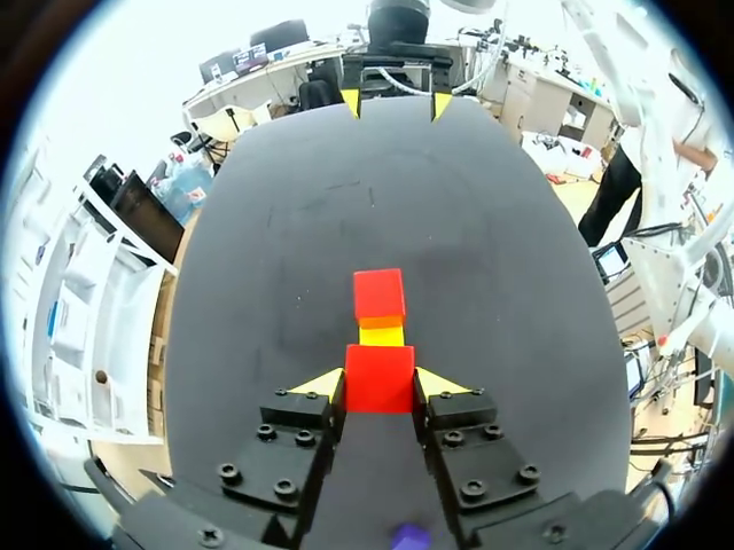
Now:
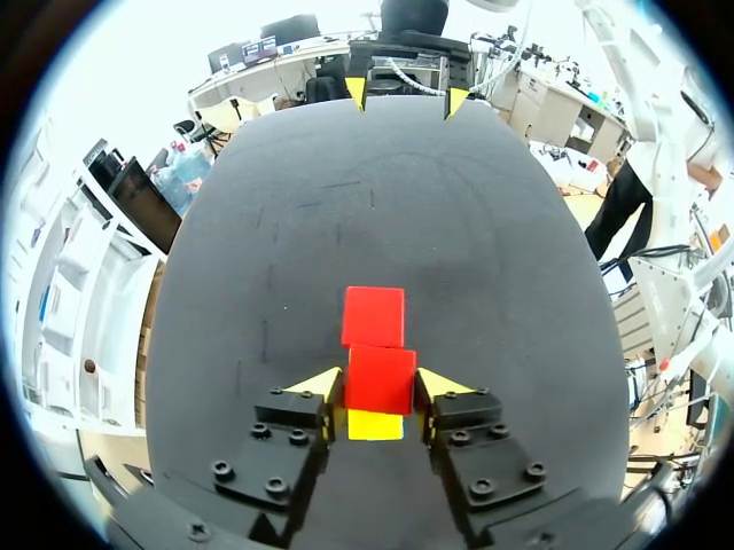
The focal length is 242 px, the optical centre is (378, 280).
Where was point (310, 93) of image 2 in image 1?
[303, 97]
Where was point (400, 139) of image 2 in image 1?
[395, 139]
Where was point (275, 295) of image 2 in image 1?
[287, 289]
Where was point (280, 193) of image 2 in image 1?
[285, 196]
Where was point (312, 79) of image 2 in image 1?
[304, 84]
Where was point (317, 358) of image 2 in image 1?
[328, 343]
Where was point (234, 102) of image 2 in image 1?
[229, 111]
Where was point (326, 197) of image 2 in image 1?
[328, 198]
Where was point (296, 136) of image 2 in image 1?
[295, 142]
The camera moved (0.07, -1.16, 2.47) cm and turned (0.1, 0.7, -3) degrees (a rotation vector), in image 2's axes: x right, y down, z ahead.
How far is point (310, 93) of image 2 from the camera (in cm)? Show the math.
Match in image 1: (303, 97)
Lens distortion: too large to triangulate
Depth ≈ 157.8 cm
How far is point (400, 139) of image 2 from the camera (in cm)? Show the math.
Match in image 1: (395, 139)
Lens distortion: too large to triangulate
Depth ≈ 38.7 cm
